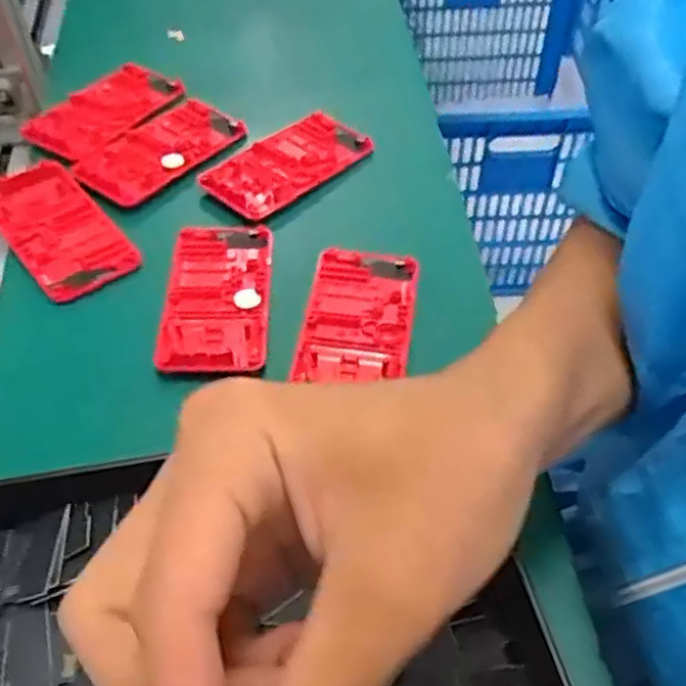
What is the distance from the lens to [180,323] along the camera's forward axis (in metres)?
0.430

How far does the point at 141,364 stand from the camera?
619 millimetres

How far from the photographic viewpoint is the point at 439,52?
5.854 feet

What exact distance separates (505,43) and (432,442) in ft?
5.926

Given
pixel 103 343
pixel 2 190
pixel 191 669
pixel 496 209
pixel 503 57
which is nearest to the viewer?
pixel 191 669

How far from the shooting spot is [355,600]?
16.8 centimetres

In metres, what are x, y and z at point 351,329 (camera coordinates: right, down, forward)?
(0.004, -0.007, 0.434)

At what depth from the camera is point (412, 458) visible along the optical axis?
0.177 m

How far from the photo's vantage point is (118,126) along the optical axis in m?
0.555

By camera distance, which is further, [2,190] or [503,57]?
[503,57]

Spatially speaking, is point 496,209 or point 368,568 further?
point 496,209

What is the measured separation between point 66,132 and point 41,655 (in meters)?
0.387

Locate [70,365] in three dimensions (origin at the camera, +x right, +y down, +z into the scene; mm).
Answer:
(-225, 19, 606)

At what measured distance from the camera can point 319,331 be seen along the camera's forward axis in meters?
0.430

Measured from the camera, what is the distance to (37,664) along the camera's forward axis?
28.8cm

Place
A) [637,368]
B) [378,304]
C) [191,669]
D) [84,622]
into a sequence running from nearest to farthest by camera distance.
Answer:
1. [191,669]
2. [84,622]
3. [637,368]
4. [378,304]

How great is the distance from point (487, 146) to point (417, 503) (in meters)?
1.134

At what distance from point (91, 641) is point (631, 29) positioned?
27.1 cm

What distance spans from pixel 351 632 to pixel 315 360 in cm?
25.4

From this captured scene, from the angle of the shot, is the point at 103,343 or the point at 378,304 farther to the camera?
the point at 103,343

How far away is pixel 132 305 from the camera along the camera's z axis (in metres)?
0.575

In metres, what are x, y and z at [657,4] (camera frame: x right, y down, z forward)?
(0.110, -0.118, 0.279)
